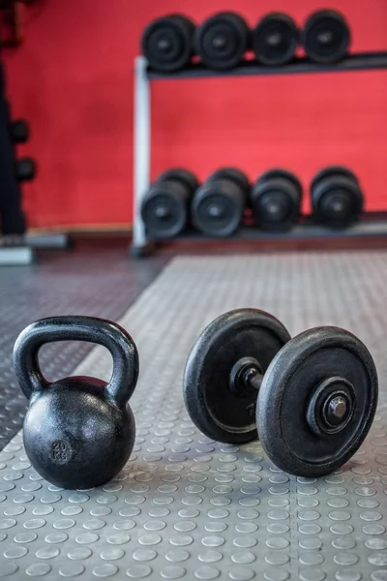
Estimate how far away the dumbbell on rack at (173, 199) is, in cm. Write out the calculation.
Edges: (177, 168), (157, 239)
Actual span: about 32.9 cm
Span in the image = sqrt((177 - 157)^2 + (239 - 168)^2) = 74 px
Focal length: about 730 px
Depth = focal length * actual span / span in the image = 730 * 32.9 / 74 = 324.6 cm
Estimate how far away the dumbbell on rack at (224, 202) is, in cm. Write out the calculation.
Edges: (222, 168), (222, 237)
Actual span: about 30.2 cm
Span in the image = 237 - 168 = 69 px
Depth = focal length * actual span / span in the image = 730 * 30.2 / 69 = 319.5 cm
